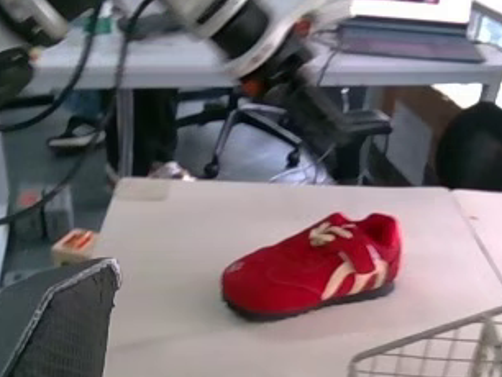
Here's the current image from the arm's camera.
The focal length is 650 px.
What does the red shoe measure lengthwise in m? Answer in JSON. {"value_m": 0.157}
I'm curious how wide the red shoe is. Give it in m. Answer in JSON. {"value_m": 0.068}
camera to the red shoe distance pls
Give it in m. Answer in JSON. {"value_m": 0.538}
